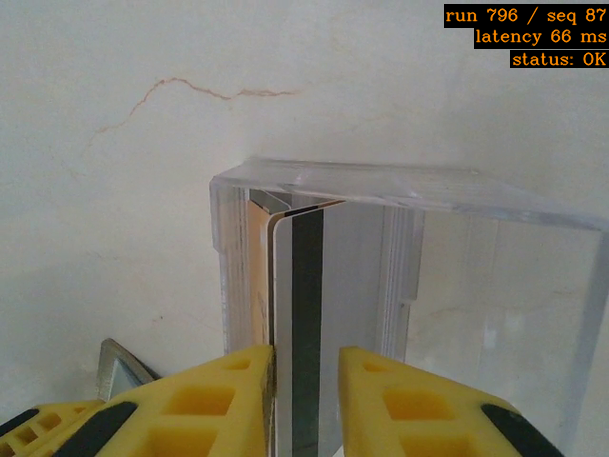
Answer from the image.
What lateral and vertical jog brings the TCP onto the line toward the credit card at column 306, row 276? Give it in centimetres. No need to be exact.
0 cm left, 2 cm up
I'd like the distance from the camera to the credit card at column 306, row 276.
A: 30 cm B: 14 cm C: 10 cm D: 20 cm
C
